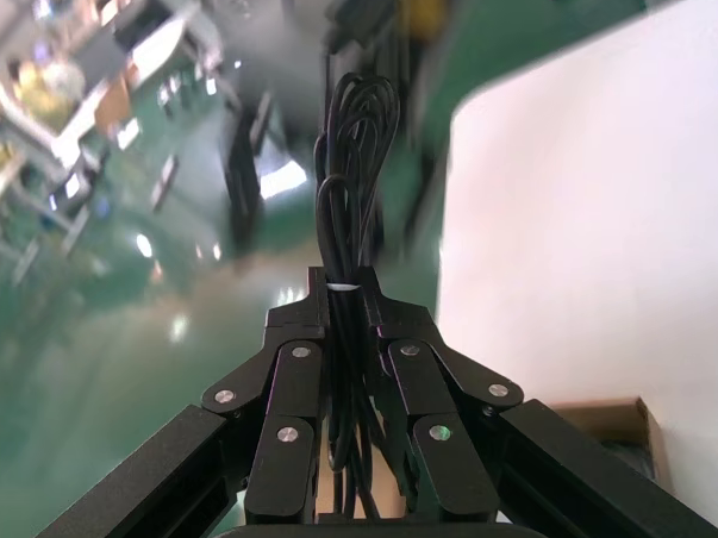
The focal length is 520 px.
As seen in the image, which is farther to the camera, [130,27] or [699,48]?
[130,27]

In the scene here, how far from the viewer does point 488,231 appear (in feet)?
1.978

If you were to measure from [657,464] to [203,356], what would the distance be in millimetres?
1922

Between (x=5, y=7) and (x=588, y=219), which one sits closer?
(x=588, y=219)

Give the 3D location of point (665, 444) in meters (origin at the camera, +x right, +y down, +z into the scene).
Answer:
(0.220, 0.127, 0.394)

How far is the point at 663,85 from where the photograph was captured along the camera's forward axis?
56.8 centimetres

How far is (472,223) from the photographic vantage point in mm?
625

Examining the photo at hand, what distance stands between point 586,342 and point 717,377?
0.095 m

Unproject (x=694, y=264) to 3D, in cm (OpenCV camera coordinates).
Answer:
(27.4, -0.3, 45.2)

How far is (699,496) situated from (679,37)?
47.1cm

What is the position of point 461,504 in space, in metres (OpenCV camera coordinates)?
(0.016, 0.038, 0.084)

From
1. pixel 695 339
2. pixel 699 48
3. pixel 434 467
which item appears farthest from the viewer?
pixel 699 48

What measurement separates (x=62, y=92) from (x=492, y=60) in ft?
10.650

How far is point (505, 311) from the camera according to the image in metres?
0.532

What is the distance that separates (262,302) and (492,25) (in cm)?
144.8

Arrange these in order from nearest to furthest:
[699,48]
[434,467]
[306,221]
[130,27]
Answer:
[434,467], [699,48], [306,221], [130,27]

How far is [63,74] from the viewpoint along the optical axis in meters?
3.681

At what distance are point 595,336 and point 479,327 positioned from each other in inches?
4.34

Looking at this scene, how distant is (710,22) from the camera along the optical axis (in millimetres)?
576

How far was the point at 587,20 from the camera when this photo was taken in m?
1.832

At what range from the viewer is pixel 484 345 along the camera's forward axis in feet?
1.722

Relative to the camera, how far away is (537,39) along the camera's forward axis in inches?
76.05

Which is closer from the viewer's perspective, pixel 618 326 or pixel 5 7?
pixel 618 326
